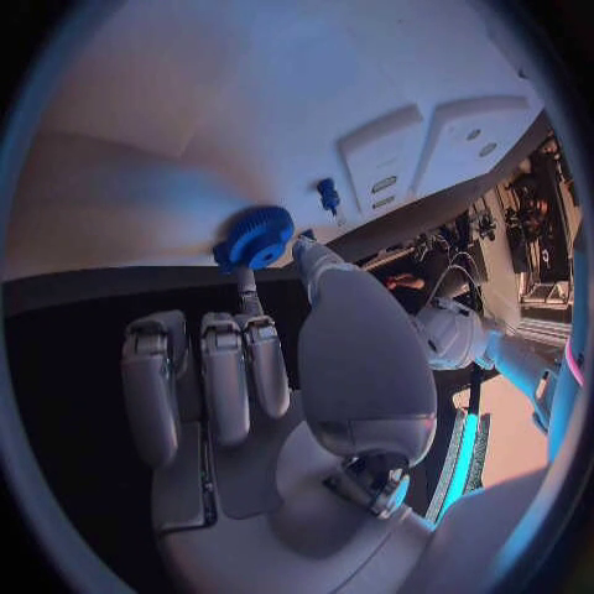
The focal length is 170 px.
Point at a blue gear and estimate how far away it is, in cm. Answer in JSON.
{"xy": [259, 238], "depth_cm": 12.2}
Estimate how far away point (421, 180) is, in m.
0.121
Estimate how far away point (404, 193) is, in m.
0.143
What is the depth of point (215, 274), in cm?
22.7
